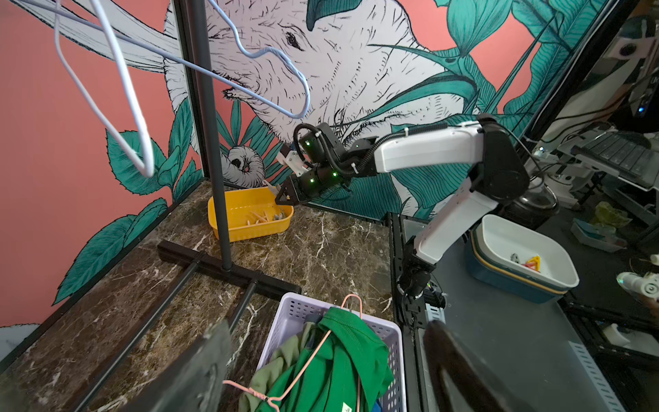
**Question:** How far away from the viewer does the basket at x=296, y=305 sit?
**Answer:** 19.8 inches

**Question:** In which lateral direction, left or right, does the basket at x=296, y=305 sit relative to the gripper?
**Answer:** left

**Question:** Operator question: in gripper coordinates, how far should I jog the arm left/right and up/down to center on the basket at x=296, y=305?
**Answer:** left: 2.3 inches; down: 13.0 inches

